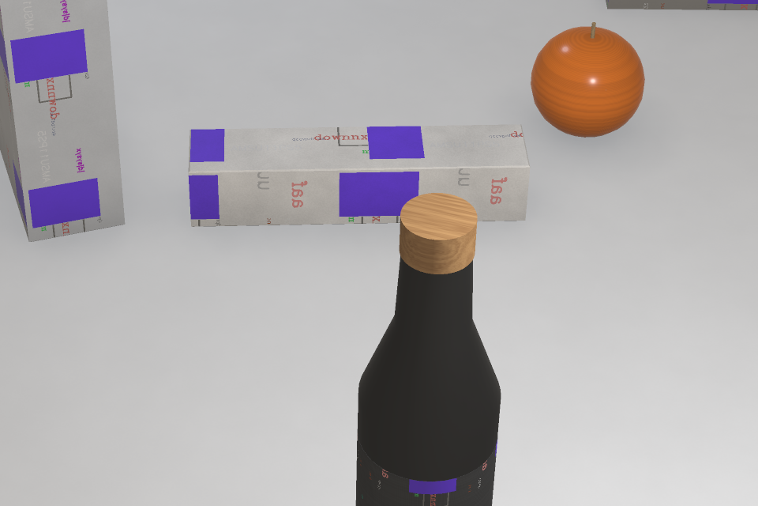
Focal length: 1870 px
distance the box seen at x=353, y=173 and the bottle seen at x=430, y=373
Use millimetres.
Approx. 336 millimeters
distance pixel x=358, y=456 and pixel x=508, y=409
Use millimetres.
Approx. 194 millimeters
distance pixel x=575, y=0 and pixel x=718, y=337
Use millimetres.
Approx. 355 millimeters
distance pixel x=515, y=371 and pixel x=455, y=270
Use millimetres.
Approx. 283 millimeters
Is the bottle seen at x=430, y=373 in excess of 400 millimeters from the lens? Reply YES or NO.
YES
